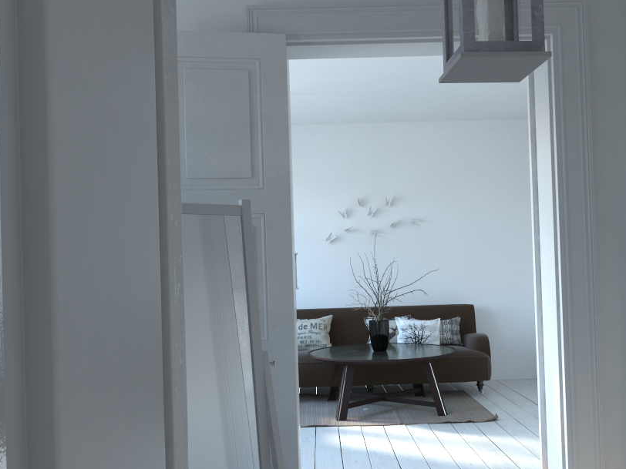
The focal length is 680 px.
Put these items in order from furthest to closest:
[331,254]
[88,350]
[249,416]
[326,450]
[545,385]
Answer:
1. [331,254]
2. [326,450]
3. [545,385]
4. [249,416]
5. [88,350]

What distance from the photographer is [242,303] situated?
8.61 ft

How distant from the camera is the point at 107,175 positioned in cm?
40

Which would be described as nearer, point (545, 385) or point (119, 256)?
point (119, 256)

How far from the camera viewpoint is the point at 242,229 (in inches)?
105

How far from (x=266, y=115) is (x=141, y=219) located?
2857 millimetres

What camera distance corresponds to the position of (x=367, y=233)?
733cm

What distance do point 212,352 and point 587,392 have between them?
1874mm

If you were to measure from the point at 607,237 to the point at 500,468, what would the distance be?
1.56 metres

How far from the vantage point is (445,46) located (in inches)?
73.5

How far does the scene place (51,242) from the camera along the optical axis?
0.32 meters

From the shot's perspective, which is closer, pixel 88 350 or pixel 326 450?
pixel 88 350

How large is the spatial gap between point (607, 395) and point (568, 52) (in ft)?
5.54

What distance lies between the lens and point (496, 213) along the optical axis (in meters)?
7.34

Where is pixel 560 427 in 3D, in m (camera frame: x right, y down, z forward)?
(1.21, 0.94, 3.27)

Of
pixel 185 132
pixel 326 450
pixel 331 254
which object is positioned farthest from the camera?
pixel 331 254

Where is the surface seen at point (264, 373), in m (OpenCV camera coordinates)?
(-0.19, 0.54, 2.61)

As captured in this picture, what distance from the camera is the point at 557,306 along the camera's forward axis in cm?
331

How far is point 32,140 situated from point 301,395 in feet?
21.3

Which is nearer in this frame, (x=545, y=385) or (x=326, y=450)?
(x=545, y=385)

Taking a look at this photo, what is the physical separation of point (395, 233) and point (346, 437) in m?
2.92

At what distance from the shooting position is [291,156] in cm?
363

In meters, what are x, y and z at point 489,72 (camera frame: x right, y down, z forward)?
(0.46, -0.43, 1.80)
